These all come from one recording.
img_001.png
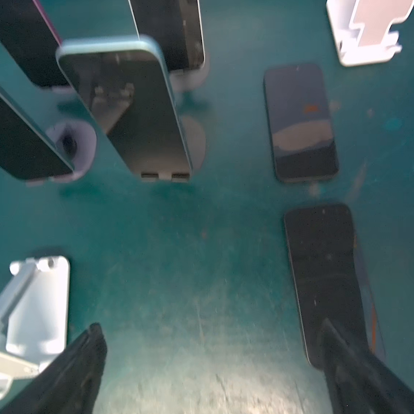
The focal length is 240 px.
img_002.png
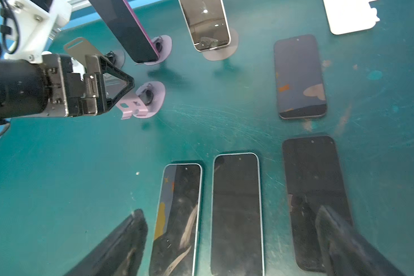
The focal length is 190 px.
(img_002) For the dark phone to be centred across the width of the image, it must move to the left.
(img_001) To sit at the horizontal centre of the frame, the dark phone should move right.
